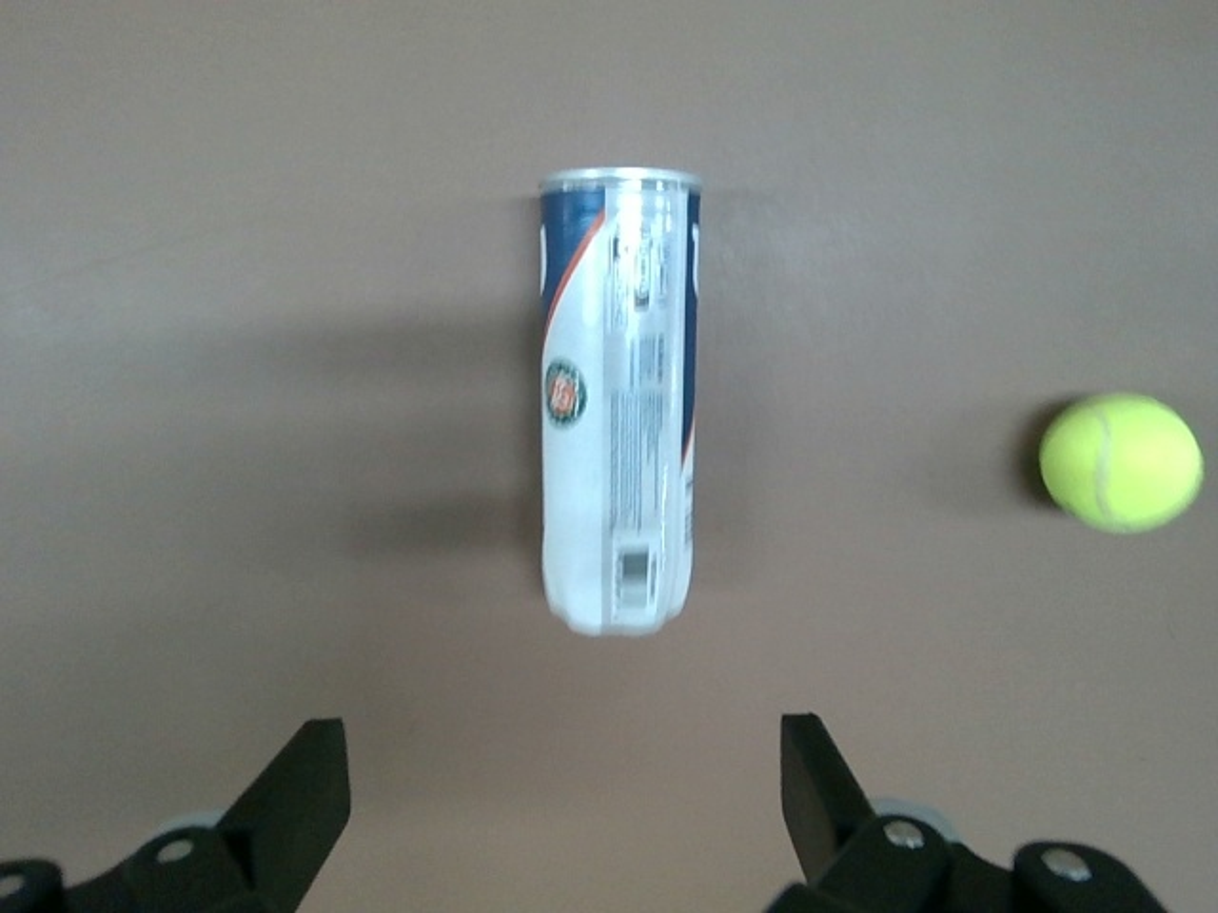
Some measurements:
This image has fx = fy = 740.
(1) To move the tennis ball to the centre of the picture, should it be slid right or left?
Solution: left
(2) Of left or right, which half of the picture lacks the tennis ball?
Solution: left
